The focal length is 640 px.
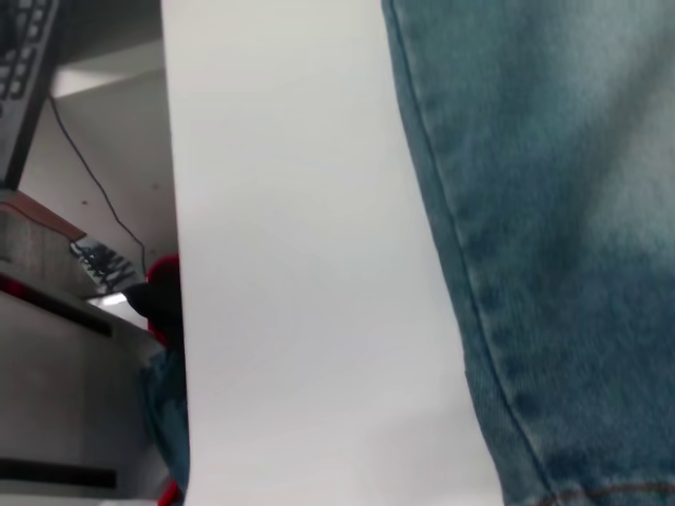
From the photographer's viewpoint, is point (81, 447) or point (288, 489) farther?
point (81, 447)

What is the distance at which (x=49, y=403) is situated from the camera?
20.14 inches

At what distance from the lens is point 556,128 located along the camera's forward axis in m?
0.239

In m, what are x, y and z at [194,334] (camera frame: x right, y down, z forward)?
(-0.059, 0.032, 0.252)

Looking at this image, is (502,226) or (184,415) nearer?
(502,226)

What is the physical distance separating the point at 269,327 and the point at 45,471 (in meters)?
0.338

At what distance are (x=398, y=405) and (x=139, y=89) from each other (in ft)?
1.633

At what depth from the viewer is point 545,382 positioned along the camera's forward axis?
207 millimetres

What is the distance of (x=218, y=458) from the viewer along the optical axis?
23.0cm

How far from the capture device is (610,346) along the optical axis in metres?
0.207

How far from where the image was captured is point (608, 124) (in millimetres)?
235

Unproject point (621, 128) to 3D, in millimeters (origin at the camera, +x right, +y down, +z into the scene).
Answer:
(100, -46, 234)

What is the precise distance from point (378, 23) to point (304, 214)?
0.097 metres

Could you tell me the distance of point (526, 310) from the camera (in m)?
0.218

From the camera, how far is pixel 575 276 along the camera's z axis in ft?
0.716

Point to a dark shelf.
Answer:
(53, 273)

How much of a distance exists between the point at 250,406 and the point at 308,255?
61 mm

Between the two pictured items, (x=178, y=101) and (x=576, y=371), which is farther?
(x=178, y=101)
